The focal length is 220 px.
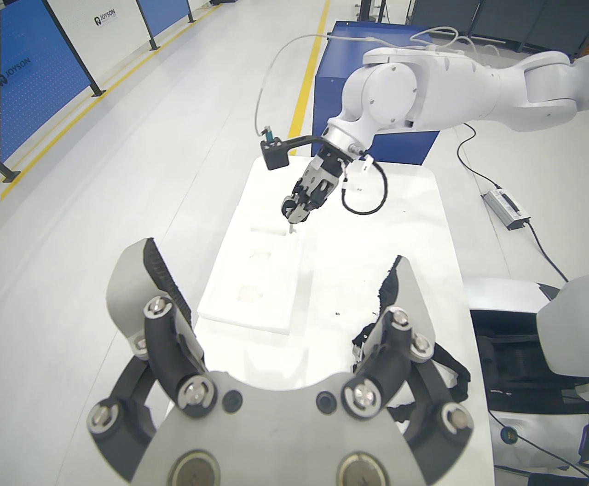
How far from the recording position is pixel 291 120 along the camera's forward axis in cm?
196.1

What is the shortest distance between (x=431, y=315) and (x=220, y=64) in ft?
11.627

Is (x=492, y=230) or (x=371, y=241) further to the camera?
(x=492, y=230)

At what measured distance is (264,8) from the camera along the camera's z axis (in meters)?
4.073

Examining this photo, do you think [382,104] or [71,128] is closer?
[382,104]

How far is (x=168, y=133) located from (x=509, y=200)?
2.666 metres

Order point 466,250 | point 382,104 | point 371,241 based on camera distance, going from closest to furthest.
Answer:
point 382,104, point 371,241, point 466,250

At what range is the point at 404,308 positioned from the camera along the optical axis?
0.090 m

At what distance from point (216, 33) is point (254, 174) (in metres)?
4.335

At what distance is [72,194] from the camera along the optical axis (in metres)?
1.644

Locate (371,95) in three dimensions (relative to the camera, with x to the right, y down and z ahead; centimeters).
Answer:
(12.1, -20.5, 28.9)

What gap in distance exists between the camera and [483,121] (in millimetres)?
1828

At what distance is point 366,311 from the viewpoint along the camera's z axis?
0.484m

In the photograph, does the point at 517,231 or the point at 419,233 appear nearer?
the point at 419,233

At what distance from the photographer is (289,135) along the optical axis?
186.3 cm

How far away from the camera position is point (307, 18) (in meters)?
3.504

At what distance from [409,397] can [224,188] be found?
1.523 m

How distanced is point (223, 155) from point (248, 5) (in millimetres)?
5146

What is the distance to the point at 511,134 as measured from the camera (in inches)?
68.04

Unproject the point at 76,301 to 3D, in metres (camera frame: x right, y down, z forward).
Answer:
(-1.168, 0.312, 1.186)

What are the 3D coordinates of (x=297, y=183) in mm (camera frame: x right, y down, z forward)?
(30, -121, 423)

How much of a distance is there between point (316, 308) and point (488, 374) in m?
0.685

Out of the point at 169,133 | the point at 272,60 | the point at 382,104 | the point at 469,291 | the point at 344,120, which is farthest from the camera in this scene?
the point at 272,60
